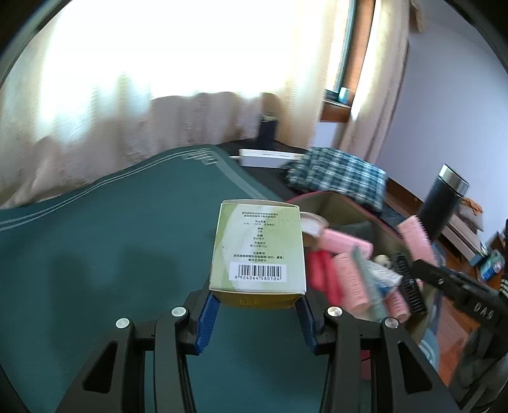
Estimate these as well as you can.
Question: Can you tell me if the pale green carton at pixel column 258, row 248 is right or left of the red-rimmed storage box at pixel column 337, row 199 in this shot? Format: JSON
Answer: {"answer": "left"}

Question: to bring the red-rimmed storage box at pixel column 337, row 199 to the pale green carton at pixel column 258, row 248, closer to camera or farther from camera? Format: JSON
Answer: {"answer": "closer"}

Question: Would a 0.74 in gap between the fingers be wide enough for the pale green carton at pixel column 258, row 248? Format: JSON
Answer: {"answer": false}

